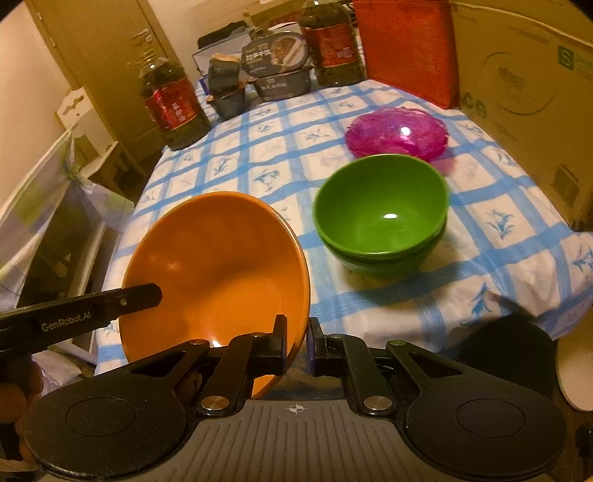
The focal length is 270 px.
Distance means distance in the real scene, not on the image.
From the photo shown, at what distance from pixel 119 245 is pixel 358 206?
527 millimetres

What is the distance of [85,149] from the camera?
4.554 feet

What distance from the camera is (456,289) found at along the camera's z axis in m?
0.28

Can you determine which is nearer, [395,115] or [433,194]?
[433,194]

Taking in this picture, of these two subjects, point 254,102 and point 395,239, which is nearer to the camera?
point 395,239

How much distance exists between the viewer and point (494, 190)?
34.3 cm

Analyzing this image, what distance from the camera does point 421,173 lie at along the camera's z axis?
289 millimetres

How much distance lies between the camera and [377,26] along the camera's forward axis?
51.0 centimetres

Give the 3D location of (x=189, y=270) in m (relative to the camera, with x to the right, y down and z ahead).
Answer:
(-0.077, 0.011, 0.191)

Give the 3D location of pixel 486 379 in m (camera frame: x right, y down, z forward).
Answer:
(0.053, 0.034, 0.058)

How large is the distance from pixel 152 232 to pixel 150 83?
27.33 inches

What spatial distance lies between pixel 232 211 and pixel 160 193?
1.849 feet

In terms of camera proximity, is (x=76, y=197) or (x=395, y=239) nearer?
(x=395, y=239)

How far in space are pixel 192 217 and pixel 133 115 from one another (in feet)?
7.56

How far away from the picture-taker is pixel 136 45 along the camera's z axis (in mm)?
1314

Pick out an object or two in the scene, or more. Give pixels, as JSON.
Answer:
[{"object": "pink glass dish", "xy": [397, 132]}, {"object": "plastic bag", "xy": [56, 208]}]

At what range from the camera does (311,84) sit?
0.78m

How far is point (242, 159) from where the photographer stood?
1.926ft
